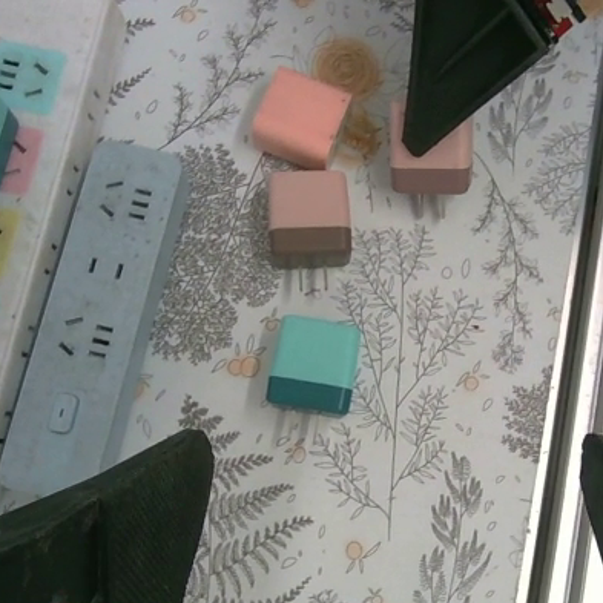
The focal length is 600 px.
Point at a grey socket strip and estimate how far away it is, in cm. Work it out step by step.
Location: (88, 307)
Edge pixels: (45, 312), (147, 339)
Size in the image = √((147 − 45)² + (339 − 312)²) = 106 px
Physical size ≈ 4.7 cm
Depth = focal length × physical size / size in the image = 600 × 4.7 / 106 = 26.6 cm
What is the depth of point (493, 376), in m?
0.330
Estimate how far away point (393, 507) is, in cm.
31.4
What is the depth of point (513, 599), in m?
0.315
